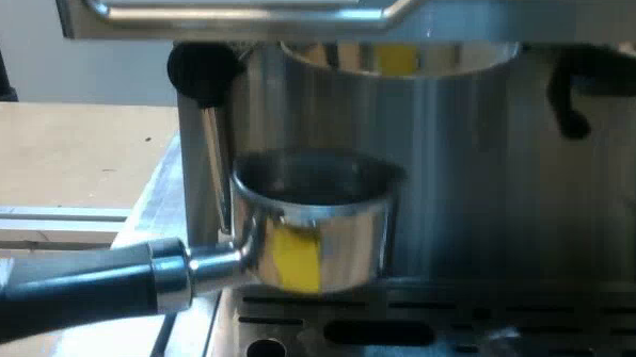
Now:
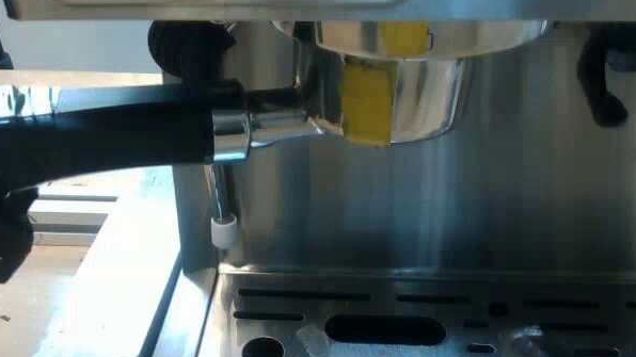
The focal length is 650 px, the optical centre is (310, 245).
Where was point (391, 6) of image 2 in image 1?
[384, 31]
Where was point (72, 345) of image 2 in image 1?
[87, 347]
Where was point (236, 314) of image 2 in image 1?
[241, 319]
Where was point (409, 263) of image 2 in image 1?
[402, 273]
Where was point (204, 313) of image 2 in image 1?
[210, 319]
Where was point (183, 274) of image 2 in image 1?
hidden
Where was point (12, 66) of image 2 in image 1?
[17, 99]
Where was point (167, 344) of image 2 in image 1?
[176, 345]
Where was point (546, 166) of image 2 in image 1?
[525, 182]
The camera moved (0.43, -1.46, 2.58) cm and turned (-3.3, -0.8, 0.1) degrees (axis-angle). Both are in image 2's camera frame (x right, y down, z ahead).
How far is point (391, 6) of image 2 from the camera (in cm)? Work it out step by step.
Match in image 1: (384, 31)
Lens distortion: small
With the camera's turn undone = (384, 31) rotated by (3.3, 0.8, -0.1) degrees = (394, -12)
Parallax in y = -12 − 6 = -18 px
Pixels from centre = -12 − 245 = -257 px
Depth = (focal length × move down − pixels from centre × move ahead) / parallax = (650 × (-1.46) − (-257) × 2.58) / (-18) = (-949 − (-663.06)) / (-18) = -285.94 / (-18) = 15.9 cm
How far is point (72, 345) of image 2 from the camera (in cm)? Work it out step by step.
Match in image 1: (87, 347)
Lens distortion: small
With the camera's turn undone = (87, 347) rotated by (3.3, 0.8, -0.1) degrees = (99, 309)
Parallax in y = 309 − 345 = -36 px
Pixels from centre = 309 − 245 = 64 px
Depth = (focal length × move down − pixels from centre × move ahead) / parallax = (650 × (-1.46) − 64 × 2.58) / (-36) = (-949 − 165.12) / (-36) = -1114.12 / (-36) = 30.9 cm
